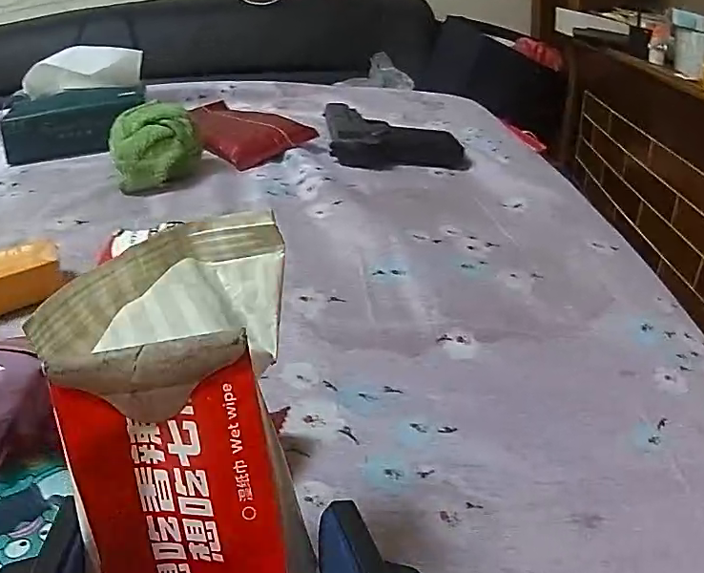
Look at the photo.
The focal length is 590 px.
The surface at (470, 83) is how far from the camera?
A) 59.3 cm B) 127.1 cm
B) 127.1 cm
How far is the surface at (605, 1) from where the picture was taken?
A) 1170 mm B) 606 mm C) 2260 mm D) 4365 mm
A) 1170 mm
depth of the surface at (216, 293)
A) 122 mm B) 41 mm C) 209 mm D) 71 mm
A) 122 mm
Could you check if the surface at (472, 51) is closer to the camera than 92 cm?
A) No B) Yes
A) No
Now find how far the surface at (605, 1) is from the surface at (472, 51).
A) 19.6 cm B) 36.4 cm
B) 36.4 cm
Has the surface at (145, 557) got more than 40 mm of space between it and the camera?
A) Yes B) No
A) Yes
